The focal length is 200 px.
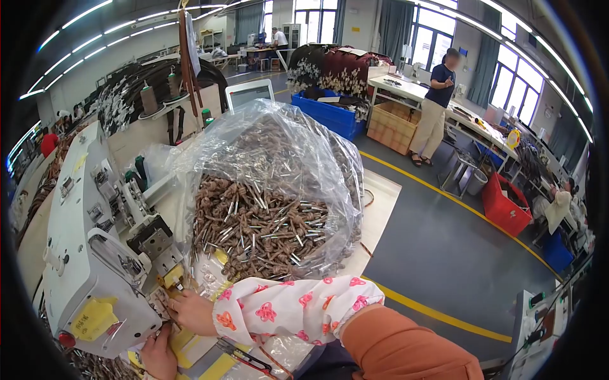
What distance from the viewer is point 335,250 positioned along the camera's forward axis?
0.35 m

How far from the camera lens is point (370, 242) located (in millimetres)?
418

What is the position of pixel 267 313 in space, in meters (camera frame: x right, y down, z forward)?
(-0.054, 0.181, 0.231)

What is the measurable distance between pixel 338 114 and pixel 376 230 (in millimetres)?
2032

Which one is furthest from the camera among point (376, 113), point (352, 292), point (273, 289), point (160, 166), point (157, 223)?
point (376, 113)

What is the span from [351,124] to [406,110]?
148.6 cm

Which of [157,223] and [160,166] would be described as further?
[160,166]

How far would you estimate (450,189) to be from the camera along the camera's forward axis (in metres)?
1.99

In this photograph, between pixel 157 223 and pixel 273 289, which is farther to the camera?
pixel 157 223

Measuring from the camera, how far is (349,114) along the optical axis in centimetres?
210.7

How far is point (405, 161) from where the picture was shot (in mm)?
2446

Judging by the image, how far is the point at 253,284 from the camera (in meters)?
0.27

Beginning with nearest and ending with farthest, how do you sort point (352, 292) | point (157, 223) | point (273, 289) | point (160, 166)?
point (352, 292)
point (273, 289)
point (157, 223)
point (160, 166)

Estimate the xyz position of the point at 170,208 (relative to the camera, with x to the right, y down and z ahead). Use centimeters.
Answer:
(-35.2, 5.6, 41.8)

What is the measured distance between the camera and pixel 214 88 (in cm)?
91.2

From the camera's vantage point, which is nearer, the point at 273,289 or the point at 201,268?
the point at 273,289

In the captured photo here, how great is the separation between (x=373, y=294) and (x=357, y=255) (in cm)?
14.0

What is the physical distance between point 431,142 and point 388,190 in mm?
2207

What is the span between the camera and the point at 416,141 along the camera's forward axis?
2227 mm

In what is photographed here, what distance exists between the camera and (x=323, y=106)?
2185 millimetres

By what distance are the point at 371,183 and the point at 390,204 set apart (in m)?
0.08

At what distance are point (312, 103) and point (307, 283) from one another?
234.7 centimetres

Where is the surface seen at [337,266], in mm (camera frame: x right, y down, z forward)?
(62, 151, 343)
